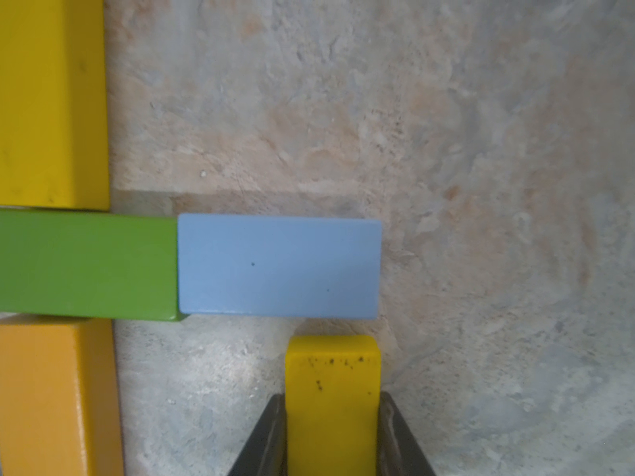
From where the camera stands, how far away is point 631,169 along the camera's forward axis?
0.09 metres

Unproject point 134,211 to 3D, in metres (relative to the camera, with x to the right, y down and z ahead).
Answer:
(-0.064, -0.008, 0.098)

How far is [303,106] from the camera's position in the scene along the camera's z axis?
0.09 metres

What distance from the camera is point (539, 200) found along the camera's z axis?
3.56 inches

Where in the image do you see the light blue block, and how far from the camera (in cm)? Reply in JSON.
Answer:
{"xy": [279, 266], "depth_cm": 8.2}

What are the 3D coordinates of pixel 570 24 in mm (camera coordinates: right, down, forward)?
(83, -65, 88)

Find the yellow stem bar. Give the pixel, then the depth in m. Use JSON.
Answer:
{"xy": [37, 103], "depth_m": 0.084}

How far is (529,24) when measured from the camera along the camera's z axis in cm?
8.9

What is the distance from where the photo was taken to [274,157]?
0.310 ft

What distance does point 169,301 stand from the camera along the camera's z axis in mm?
84

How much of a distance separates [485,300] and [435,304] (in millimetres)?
18

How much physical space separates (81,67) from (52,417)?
0.10m

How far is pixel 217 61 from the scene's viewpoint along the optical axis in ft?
0.31

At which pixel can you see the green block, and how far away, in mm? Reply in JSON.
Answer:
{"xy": [78, 264], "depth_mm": 85}

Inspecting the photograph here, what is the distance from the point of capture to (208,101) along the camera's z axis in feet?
0.31

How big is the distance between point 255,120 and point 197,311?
6.2 centimetres

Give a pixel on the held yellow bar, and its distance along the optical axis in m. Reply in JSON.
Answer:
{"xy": [332, 371], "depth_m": 0.080}

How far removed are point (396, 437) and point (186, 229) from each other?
8.1 cm

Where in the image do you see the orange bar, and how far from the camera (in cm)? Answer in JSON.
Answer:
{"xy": [49, 396], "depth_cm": 8.7}
